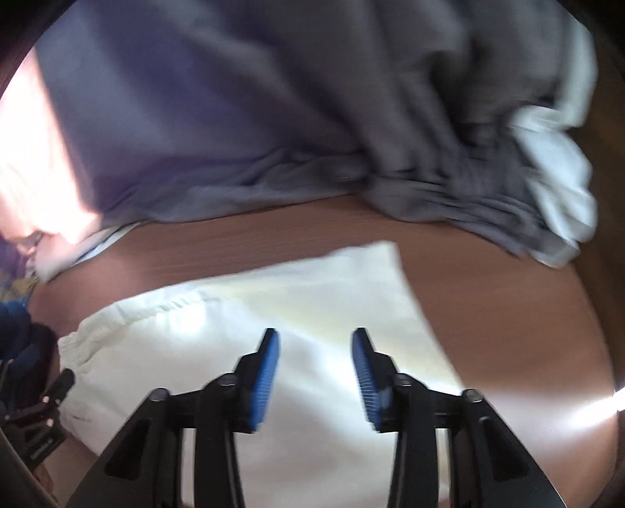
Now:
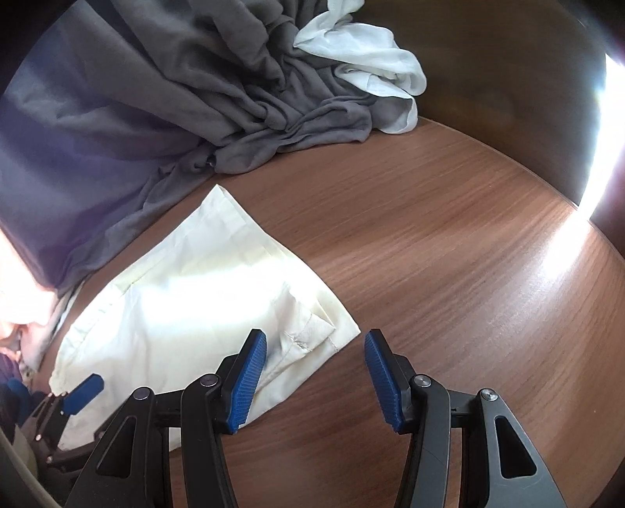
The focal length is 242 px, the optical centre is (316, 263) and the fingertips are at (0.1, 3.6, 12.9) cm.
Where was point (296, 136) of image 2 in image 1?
[465, 213]
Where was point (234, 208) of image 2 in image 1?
[405, 290]
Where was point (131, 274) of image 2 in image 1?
[228, 285]
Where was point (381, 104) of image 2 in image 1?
[552, 236]
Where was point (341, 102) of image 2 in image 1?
[524, 212]
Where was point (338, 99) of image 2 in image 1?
[521, 206]
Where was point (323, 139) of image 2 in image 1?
[488, 234]
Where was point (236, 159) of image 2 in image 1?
[396, 199]
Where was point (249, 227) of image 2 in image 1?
[418, 326]
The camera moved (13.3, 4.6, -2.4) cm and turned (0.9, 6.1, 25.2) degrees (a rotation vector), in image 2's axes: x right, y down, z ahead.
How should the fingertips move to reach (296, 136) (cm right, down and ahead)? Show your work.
Match in image 1: (465, 213)
Lens distortion: too large to triangulate
Depth ≈ 27.8 cm
Right of the camera ≈ -2.6 cm
Down from the camera ≈ -16.1 cm
From the fingertips = (right, down, depth) − fingertips = (-2.6, -16.1, 27.8) − (0.1, 3.6, 12.9) = (-2.7, -19.7, 14.9) cm
Would the fingertips close on that exact spot? no
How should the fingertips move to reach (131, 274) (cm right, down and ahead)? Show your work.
Match in image 1: (228, 285)
Lens distortion: too large to triangulate
Depth ≈ 21.1 cm
Right of the camera ≈ -20.8 cm
Down from the camera ≈ 1.3 cm
From the fingertips = (right, down, depth) − fingertips = (-20.8, 1.3, 21.1) − (0.1, 3.6, 12.9) = (-20.9, -2.3, 8.2) cm
Would the fingertips close on that exact spot? no
